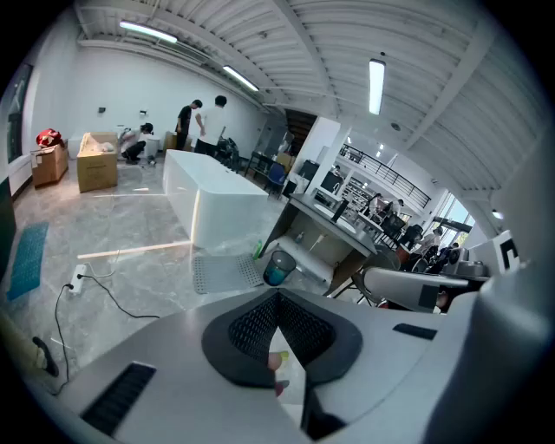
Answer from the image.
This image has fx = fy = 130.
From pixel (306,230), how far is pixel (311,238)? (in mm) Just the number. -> 118
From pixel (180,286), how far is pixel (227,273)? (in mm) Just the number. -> 390
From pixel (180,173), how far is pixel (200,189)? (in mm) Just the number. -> 508
